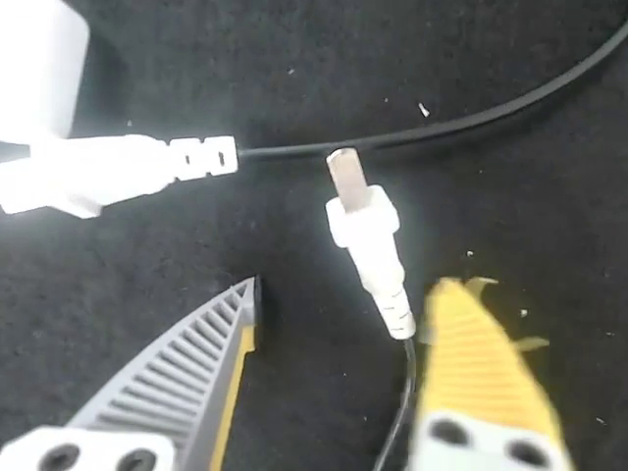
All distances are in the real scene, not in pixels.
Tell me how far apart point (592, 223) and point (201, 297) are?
113 millimetres

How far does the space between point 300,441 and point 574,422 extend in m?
0.08

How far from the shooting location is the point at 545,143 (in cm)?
12.4

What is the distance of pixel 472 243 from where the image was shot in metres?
0.13

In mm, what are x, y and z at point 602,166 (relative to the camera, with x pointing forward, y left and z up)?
(125, -84, 18)

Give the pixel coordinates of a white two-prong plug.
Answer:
(365, 241)

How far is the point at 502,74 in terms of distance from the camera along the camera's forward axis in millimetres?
122

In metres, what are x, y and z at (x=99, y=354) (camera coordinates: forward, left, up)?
(0.129, 0.058, -0.036)

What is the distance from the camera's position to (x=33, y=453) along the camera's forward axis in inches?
2.71

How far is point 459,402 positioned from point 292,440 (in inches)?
2.77

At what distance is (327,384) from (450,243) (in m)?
0.06

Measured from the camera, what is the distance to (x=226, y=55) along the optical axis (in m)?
0.12

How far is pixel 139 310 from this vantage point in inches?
5.00

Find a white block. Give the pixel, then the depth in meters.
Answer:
(34, 54), 0.104 meters

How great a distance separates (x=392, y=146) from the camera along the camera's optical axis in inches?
4.81

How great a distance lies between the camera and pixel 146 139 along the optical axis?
115mm
